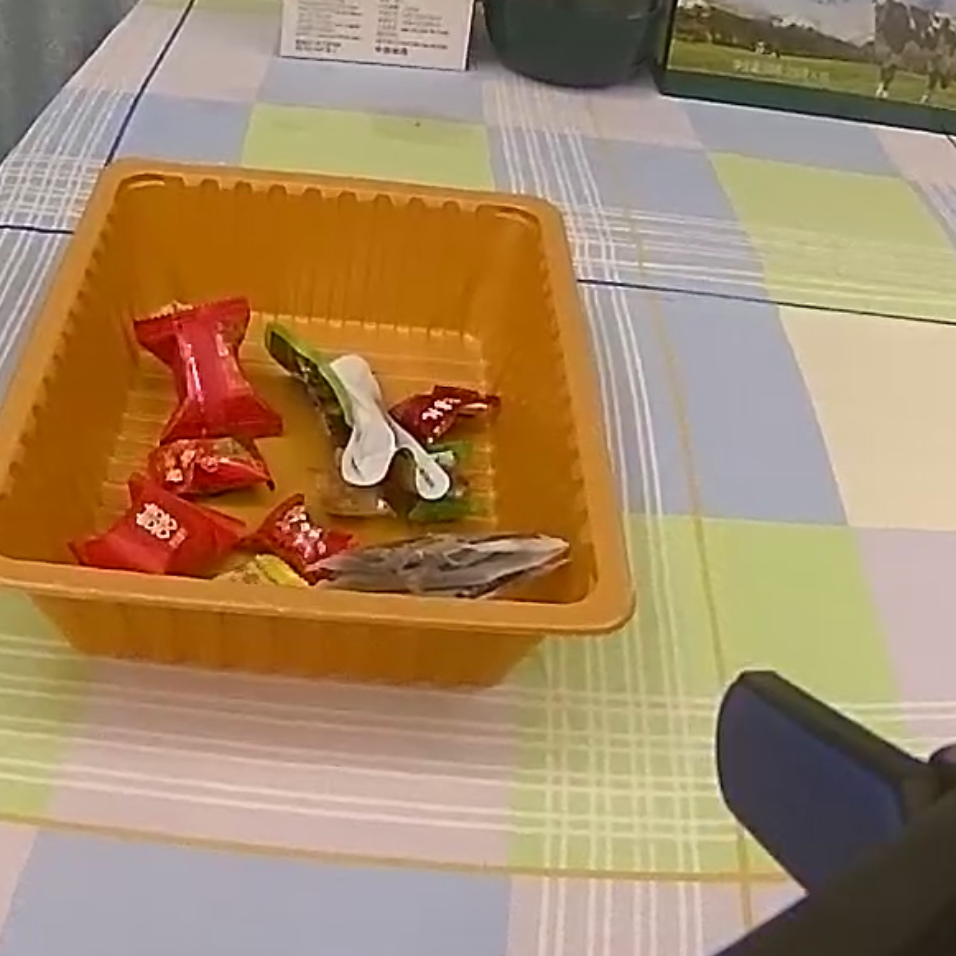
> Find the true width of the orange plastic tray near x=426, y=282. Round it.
21 cm
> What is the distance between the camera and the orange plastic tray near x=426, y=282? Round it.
58 cm
